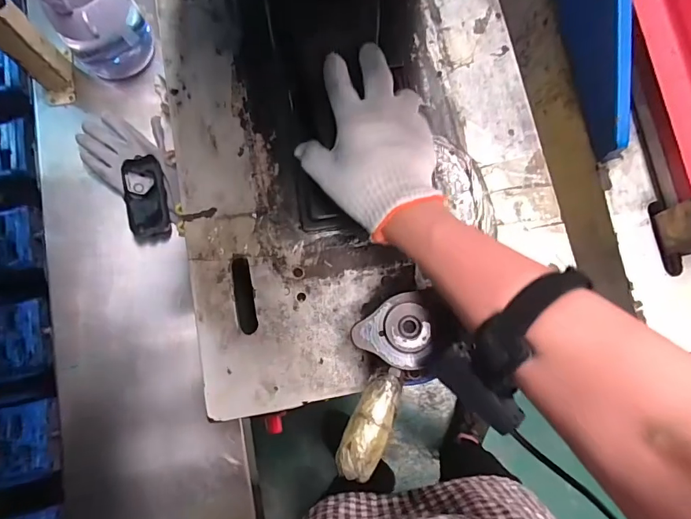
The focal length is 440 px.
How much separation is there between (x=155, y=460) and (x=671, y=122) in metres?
0.712

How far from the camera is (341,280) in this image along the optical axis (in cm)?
45.2

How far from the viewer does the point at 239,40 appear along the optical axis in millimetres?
500

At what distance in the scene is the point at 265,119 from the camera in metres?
0.483

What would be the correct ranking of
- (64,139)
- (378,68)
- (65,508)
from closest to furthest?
(378,68), (65,508), (64,139)

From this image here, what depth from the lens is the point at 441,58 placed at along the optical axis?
0.504 m

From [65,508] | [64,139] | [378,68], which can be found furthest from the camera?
[64,139]

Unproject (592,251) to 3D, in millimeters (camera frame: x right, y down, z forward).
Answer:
(283, -9, 501)

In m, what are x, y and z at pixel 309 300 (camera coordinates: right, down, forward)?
(-0.036, 0.042, 0.446)

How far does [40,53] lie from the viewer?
57.5 centimetres

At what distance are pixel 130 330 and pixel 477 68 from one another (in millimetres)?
547

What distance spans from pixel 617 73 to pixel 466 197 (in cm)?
18.7

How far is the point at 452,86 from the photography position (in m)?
0.498

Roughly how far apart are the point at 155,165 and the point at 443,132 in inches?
15.40

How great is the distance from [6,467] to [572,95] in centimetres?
84.4

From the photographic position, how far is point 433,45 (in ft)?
1.666

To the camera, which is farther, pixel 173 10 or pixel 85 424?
pixel 85 424

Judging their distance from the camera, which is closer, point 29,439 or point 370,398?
point 370,398

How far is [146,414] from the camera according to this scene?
0.575m

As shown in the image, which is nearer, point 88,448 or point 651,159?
point 651,159

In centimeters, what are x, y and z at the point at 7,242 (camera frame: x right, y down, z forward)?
(-47.6, -2.3, 61.6)

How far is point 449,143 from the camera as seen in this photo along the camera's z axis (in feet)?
1.583

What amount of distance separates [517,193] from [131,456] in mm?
572
